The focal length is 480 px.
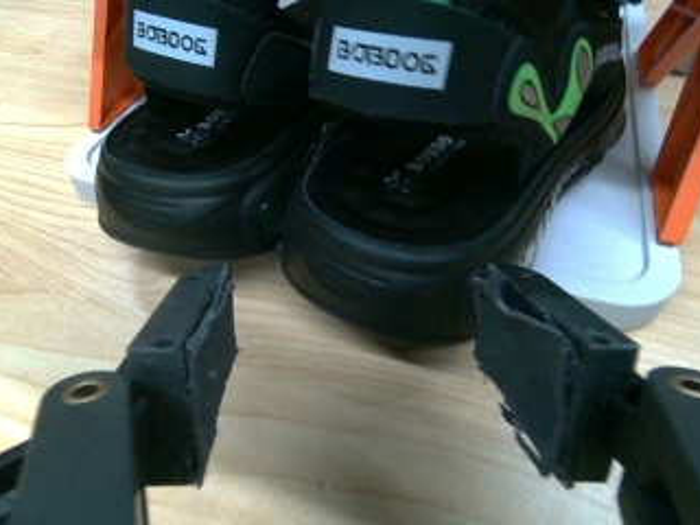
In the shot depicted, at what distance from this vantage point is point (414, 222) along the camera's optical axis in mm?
129

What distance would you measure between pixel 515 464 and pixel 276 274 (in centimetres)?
9.7

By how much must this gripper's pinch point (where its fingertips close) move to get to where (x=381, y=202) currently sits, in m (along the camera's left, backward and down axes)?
(-0.008, -0.021, -0.023)

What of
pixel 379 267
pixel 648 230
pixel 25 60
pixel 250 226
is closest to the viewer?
pixel 379 267

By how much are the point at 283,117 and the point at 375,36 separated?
62mm

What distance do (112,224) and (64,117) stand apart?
0.454 feet

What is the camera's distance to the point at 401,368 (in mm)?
149

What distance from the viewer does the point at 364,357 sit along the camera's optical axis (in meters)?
0.152

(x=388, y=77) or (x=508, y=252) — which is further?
(x=508, y=252)

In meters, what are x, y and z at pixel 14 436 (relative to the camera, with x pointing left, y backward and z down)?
(0.099, -0.133, 0.051)

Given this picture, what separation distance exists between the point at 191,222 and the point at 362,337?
6.6cm

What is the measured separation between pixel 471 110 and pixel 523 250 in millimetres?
48

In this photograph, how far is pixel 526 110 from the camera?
0.392ft

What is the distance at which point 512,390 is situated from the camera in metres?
0.086

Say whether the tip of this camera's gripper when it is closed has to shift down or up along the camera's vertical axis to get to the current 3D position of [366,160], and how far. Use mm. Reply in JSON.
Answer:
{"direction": "up", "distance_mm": 38}

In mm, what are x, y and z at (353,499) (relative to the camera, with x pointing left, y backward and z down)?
(-1, -124, 62)

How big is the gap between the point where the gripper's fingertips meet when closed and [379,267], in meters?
0.014

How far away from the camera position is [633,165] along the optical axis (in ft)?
0.649

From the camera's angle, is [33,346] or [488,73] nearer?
[488,73]

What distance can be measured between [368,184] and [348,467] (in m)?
0.079

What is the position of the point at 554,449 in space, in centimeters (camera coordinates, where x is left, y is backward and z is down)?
(-3.2, -7.6, 2.9)

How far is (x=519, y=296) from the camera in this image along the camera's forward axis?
0.282ft

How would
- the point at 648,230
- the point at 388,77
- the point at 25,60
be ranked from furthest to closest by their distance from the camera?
the point at 25,60
the point at 648,230
the point at 388,77

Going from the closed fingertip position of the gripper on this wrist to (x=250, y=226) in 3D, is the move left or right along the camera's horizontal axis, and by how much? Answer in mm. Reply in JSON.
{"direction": "left", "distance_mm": 32}

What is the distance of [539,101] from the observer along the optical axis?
0.123m

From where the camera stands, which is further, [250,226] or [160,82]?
[250,226]

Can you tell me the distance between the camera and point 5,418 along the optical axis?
0.445 ft
